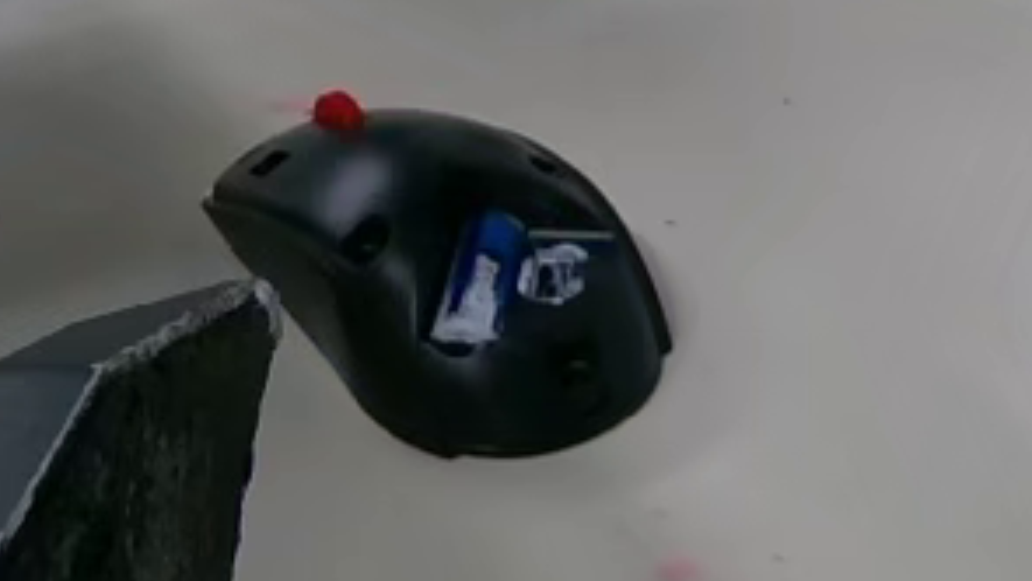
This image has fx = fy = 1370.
Depth to the mouse, please.
(A) 16.4 inches
(B) 47.8 inches
(C) 28.0 inches
(D) 9.6 inches
Answer: (D) 9.6 inches
Ignore everything else; how wide is the mouse?
(A) 2.4 inches
(B) 1.2 inches
Answer: (A) 2.4 inches
